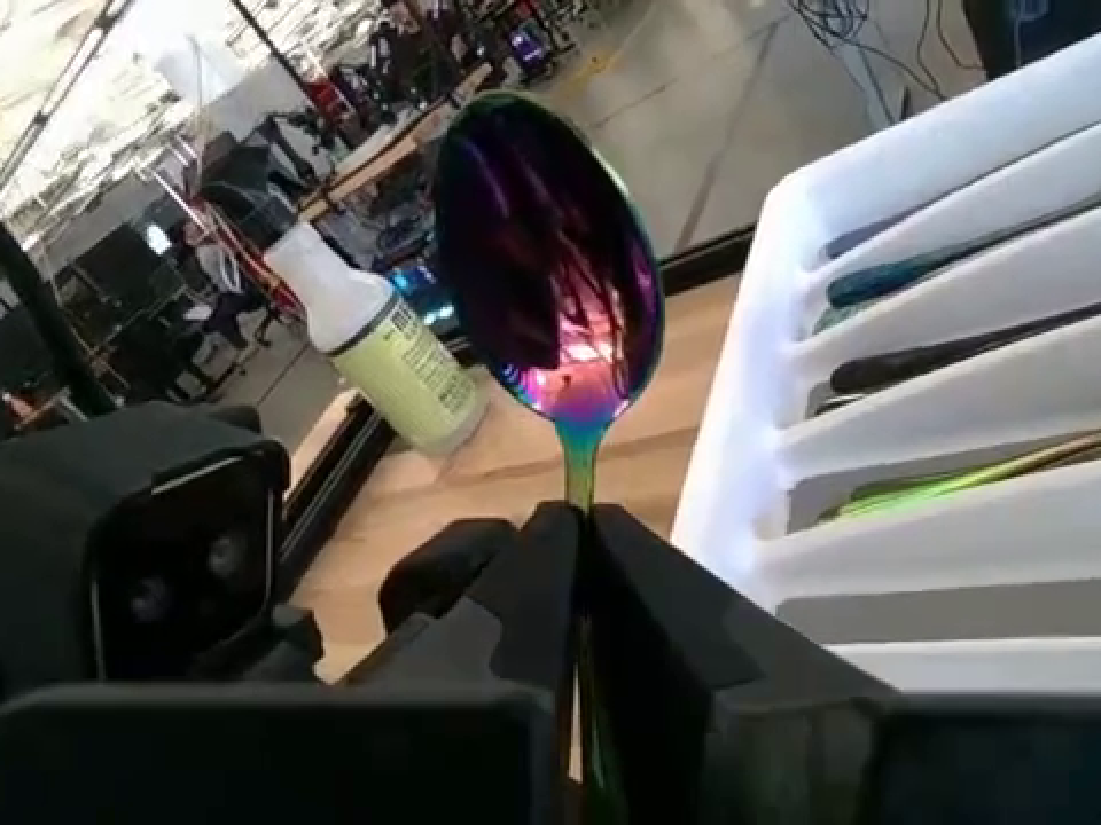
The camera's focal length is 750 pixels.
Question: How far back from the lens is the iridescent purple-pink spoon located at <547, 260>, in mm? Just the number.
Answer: 108

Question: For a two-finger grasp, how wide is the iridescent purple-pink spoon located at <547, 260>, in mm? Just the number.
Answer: 30

